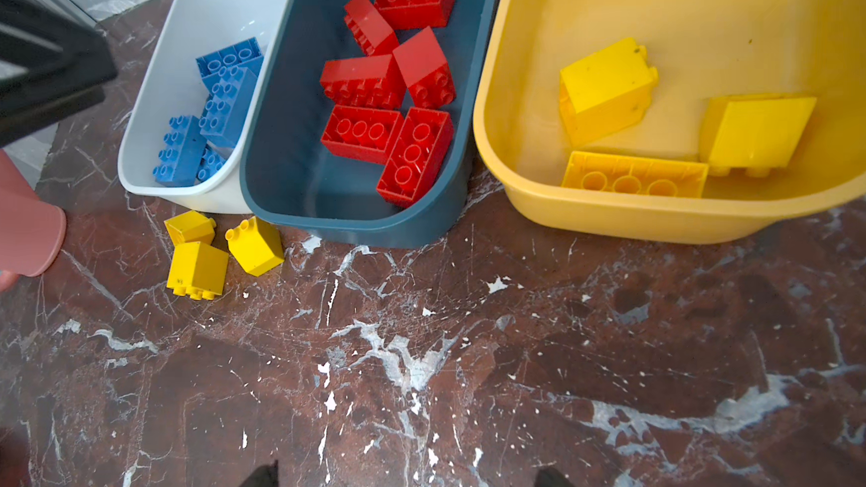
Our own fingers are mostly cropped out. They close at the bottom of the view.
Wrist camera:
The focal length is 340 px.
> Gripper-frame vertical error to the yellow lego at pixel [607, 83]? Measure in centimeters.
It's 10.1cm up.
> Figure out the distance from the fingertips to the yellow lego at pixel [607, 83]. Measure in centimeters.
21.7cm, roughly.
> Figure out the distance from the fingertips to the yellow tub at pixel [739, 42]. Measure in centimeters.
29.1cm, roughly.
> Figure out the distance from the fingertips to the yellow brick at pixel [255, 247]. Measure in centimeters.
23.6cm, roughly.
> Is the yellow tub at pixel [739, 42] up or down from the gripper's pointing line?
It's up.
